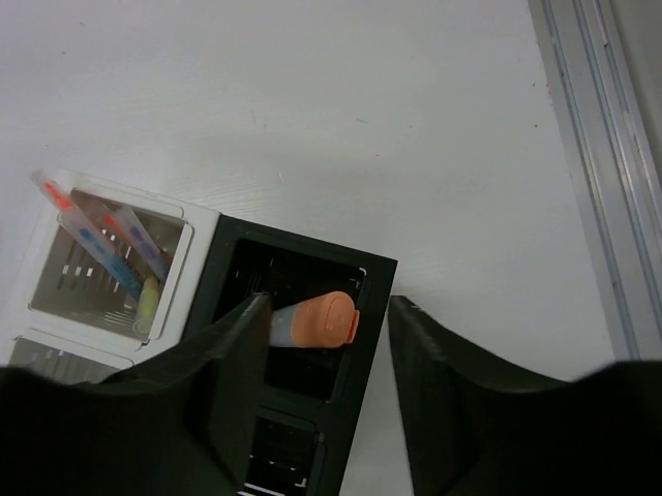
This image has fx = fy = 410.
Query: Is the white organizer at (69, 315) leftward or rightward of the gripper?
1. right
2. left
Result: 2
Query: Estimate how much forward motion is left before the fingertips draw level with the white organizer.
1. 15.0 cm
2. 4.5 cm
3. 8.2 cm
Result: 2
